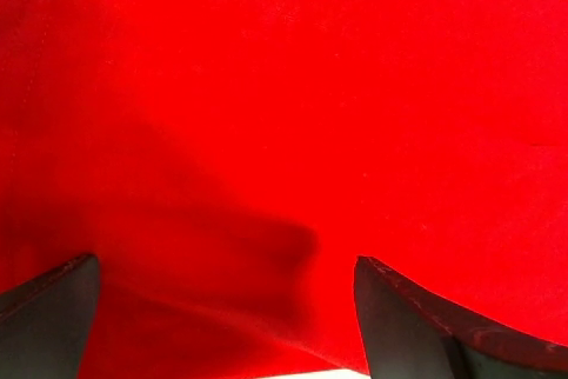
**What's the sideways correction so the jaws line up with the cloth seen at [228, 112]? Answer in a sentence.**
Lining my fingers up with the cloth takes a sideways move of 2 millimeters right.

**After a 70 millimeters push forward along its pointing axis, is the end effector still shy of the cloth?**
no

